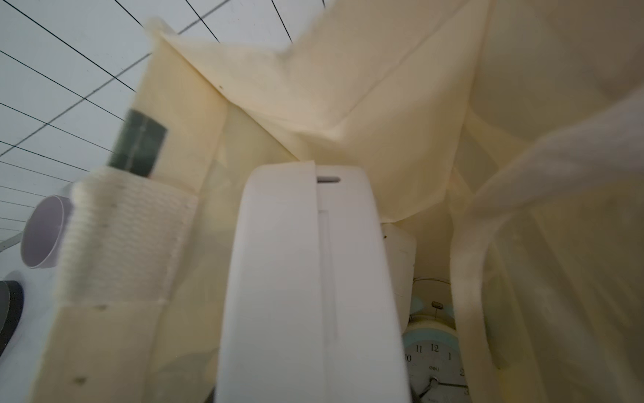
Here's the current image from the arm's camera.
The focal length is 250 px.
Depth reading at the point at (97, 321)? Use cm. Answer in JSON. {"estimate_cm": 7.2}
Depth reading at the point at (38, 322)? Use cm. Answer in JSON. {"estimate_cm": 42.8}
Depth reading at the point at (41, 160)? Use cm. Answer in JSON. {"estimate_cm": 38.1}
Depth reading at the point at (161, 58)? Use cm. Answer in JSON. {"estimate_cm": 7.6}
Depth reading at the point at (93, 331)? Use cm. Answer in JSON. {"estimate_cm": 7.1}
Depth reading at the point at (165, 195)? Use cm. Answer in JSON. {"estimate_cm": 8.4}
